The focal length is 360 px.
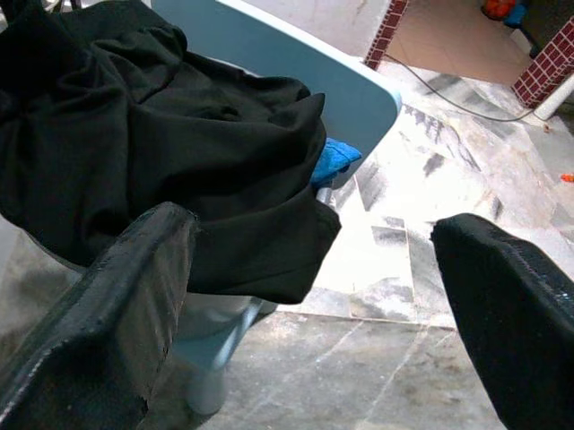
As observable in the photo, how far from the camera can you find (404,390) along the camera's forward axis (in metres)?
0.821

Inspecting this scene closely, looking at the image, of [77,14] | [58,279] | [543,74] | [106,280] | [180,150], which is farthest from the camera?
[543,74]

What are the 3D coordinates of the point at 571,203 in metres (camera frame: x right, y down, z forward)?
(1.032, -0.027, 1.305)

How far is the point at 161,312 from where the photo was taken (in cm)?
7.7

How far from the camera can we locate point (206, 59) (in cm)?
45.0

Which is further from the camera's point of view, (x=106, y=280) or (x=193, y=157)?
(x=193, y=157)

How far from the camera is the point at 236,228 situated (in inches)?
11.44

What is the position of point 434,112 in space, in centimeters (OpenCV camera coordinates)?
(58.7, -39.4, 143.7)

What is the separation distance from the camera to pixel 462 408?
0.823 meters

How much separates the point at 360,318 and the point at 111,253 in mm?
893

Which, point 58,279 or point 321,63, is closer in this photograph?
point 321,63

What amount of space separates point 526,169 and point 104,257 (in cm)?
160.8

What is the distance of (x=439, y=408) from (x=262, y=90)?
792mm

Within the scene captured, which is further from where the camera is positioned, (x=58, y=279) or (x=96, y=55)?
(x=58, y=279)

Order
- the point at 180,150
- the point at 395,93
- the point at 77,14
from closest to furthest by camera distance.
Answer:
the point at 180,150
the point at 77,14
the point at 395,93

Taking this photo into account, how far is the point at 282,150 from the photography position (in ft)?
1.086

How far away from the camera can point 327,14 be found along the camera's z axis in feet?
4.177

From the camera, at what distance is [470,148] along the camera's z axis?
4.460 ft

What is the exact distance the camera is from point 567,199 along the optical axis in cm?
131.3

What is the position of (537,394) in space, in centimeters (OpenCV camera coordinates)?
(4.5, 3.3, 6.5)

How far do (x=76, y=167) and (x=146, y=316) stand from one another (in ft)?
0.835

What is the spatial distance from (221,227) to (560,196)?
4.834 feet

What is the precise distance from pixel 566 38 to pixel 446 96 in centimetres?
50.3
